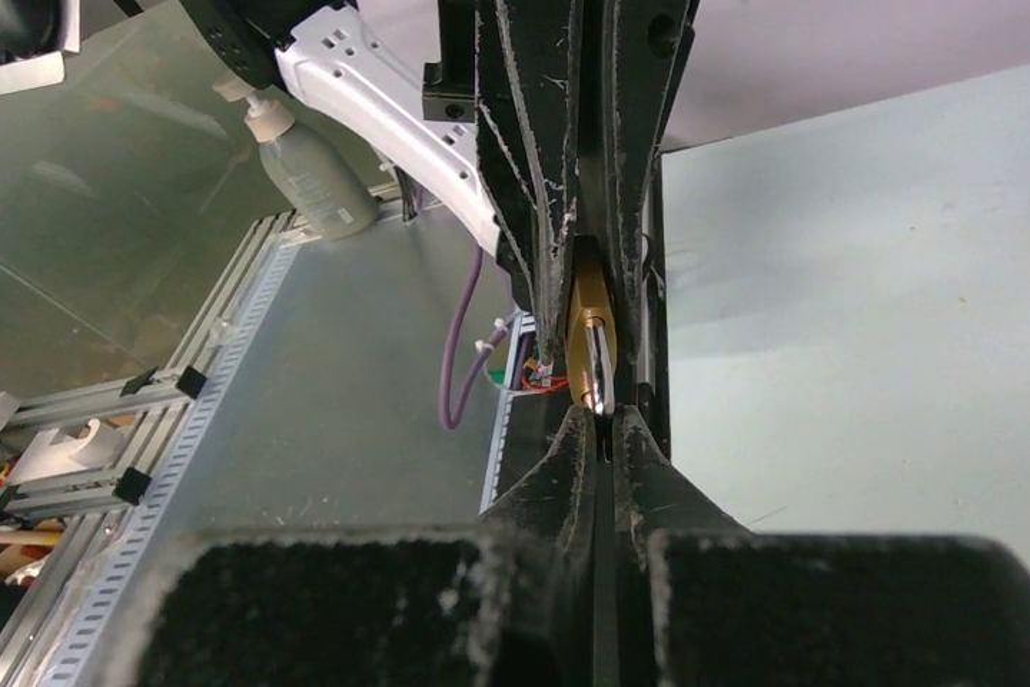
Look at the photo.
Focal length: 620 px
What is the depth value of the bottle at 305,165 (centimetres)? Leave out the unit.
68.7
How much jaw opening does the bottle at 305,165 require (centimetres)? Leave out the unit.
7.5
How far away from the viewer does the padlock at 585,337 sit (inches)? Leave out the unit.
5.8
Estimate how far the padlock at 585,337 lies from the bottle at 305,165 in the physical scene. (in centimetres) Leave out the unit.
66.6
